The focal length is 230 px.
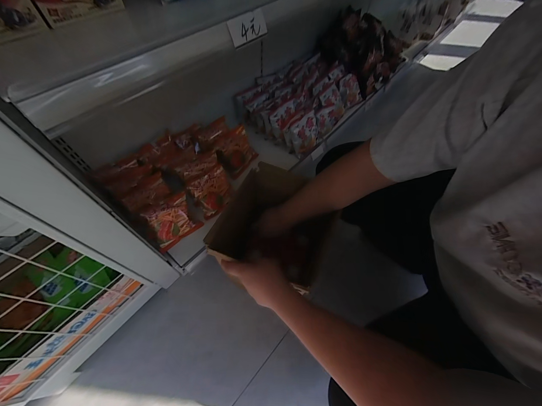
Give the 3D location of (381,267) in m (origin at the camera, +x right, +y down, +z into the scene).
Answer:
(0.388, 0.226, 0.803)

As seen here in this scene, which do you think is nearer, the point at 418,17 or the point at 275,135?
the point at 275,135

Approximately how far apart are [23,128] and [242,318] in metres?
0.67

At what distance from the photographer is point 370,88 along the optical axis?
44.58 inches

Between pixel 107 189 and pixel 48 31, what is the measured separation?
17.11 inches

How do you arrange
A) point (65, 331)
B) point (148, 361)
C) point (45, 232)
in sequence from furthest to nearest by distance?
point (148, 361) > point (65, 331) > point (45, 232)

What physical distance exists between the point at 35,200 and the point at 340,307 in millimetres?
792

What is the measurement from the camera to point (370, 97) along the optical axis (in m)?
1.14

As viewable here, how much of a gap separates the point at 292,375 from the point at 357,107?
1107mm

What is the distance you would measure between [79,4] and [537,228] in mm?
596

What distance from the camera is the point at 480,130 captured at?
254 millimetres

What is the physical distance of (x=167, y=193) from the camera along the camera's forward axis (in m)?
0.70

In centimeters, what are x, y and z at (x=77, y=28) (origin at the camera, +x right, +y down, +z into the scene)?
(-27.4, -24.6, 32.3)

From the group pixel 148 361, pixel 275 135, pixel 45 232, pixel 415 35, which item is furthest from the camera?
pixel 415 35

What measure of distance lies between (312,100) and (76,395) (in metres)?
1.18

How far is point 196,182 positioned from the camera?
67.3 cm

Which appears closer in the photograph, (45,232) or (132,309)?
(45,232)

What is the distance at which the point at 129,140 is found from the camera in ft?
2.49

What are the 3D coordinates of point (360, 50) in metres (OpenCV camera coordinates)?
(0.423, -0.720, 1.080)

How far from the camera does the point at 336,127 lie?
1005 mm

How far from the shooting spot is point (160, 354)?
0.64 metres

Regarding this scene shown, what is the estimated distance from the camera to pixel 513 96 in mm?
223
